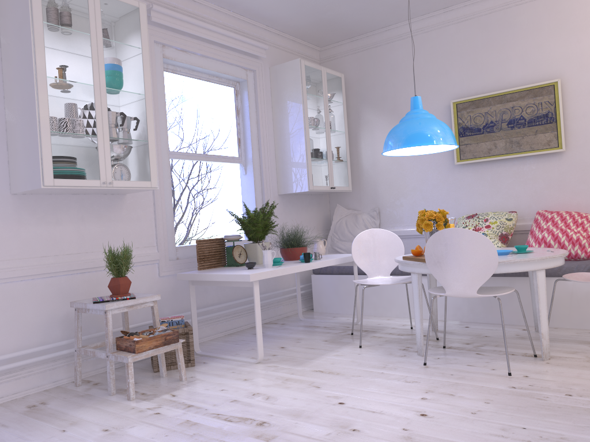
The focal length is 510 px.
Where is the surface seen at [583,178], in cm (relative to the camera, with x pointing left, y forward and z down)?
(-249, 440, -37)

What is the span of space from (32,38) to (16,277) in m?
1.43

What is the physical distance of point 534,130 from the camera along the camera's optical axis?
456 cm

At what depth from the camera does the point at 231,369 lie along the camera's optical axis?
11.1 feet

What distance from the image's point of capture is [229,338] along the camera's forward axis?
14.2 feet

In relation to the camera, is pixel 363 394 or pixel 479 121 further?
pixel 479 121

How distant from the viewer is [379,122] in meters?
5.56

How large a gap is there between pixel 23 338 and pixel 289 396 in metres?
1.72

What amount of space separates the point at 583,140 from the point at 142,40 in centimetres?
368

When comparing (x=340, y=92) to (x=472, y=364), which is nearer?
(x=472, y=364)

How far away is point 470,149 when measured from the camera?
4915mm

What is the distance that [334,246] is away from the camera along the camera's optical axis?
5.61m

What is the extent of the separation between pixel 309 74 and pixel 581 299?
10.3 ft

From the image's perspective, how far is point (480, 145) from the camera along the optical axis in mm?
4860

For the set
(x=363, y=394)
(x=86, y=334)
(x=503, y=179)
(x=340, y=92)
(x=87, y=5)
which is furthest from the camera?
(x=340, y=92)

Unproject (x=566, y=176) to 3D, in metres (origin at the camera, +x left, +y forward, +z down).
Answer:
(-2.38, 4.48, -0.39)

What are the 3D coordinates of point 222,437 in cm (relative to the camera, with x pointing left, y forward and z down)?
(32, 228, 97)

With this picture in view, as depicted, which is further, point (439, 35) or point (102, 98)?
point (439, 35)

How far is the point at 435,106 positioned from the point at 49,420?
4.30 metres

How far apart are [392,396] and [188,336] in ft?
4.96

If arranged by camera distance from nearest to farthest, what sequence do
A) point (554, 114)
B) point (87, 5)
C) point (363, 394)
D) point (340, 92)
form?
point (363, 394)
point (87, 5)
point (554, 114)
point (340, 92)

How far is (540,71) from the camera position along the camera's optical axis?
4576mm

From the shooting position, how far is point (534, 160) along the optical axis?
463 cm
